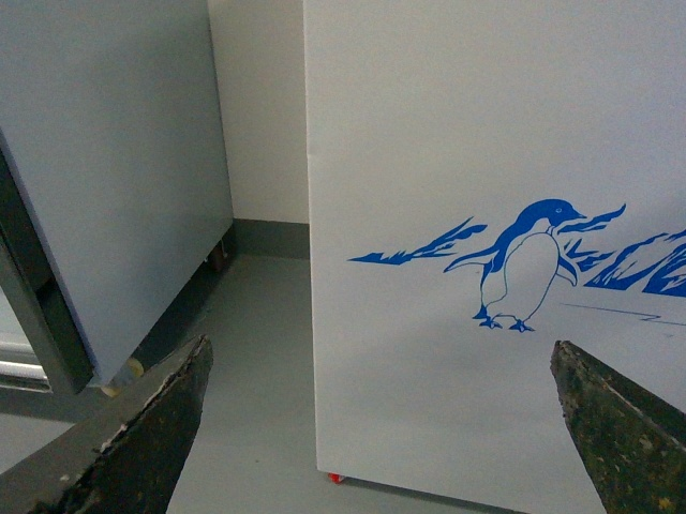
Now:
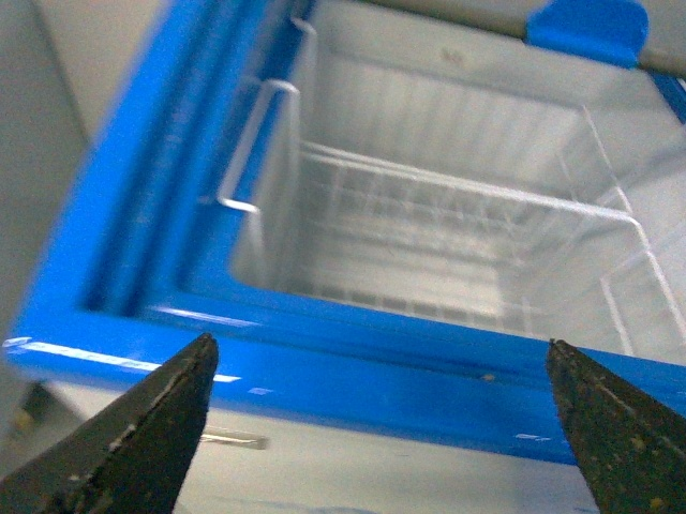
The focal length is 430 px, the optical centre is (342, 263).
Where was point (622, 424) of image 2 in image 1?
on the gripper
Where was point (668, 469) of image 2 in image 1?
on the gripper
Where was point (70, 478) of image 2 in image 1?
on the gripper
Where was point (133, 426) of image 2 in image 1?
on the gripper
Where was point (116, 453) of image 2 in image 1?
on the gripper
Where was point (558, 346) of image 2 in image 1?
on the gripper
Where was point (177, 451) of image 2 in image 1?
on the gripper
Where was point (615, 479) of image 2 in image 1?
on the gripper
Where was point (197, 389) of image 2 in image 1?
on the gripper
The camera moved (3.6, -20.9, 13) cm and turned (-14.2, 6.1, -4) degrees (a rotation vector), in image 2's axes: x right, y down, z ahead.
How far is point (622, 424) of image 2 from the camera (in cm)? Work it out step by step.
Match in image 1: it moves with the camera, so can't triangulate
Estimated depth ≈ 7.6 cm
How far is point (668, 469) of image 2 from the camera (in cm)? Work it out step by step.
Match in image 1: it moves with the camera, so can't triangulate
Estimated depth ≈ 6.7 cm
